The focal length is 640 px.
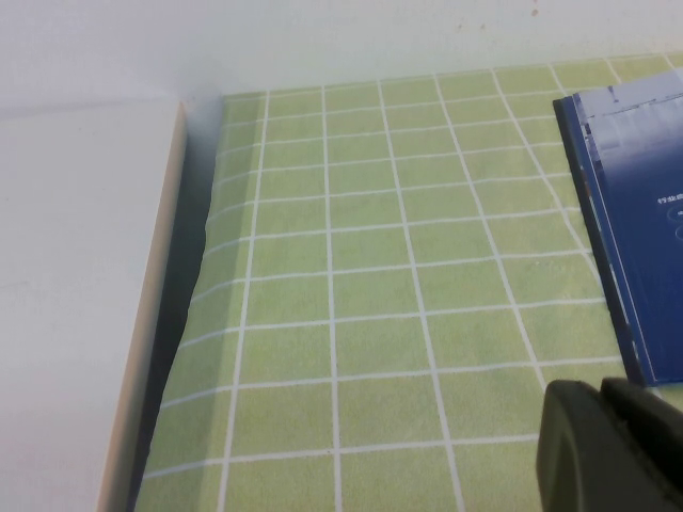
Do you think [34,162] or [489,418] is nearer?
[489,418]

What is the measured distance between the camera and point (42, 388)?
331 millimetres

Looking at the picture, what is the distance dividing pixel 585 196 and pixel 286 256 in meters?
0.193

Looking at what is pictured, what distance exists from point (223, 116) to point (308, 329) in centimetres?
27.6

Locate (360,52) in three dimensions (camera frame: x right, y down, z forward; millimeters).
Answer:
(15, -181, 565)

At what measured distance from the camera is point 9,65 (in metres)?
0.564

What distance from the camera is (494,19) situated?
21.69 inches

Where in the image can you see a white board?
(75,300)

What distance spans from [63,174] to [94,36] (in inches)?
5.17

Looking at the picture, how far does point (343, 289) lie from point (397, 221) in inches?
2.82

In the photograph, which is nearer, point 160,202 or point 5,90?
point 160,202

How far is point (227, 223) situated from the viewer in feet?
1.418

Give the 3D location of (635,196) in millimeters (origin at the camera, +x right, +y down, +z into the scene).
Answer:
(177, -37, 389)

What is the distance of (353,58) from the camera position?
56.7 centimetres

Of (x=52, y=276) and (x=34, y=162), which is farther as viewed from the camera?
(x=34, y=162)

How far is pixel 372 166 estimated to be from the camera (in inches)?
18.46

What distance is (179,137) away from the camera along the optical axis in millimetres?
554

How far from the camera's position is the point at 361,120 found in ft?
1.728
